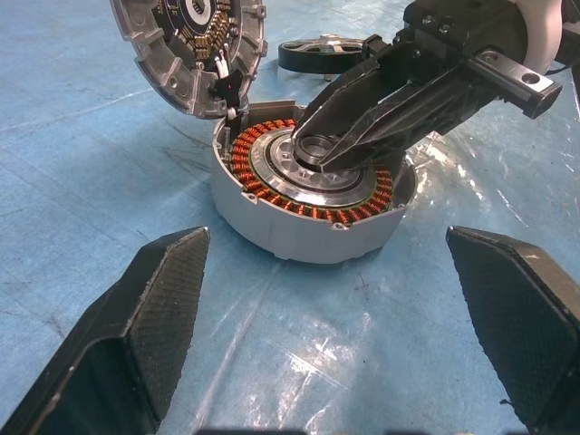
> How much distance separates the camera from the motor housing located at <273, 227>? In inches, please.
5 inches
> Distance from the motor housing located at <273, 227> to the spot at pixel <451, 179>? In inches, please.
6 inches
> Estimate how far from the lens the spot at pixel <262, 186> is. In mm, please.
141 millimeters
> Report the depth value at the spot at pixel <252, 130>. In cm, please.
17 centimeters
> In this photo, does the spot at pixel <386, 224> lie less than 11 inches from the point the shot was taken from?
yes
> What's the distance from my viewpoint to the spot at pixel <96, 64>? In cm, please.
24 centimeters
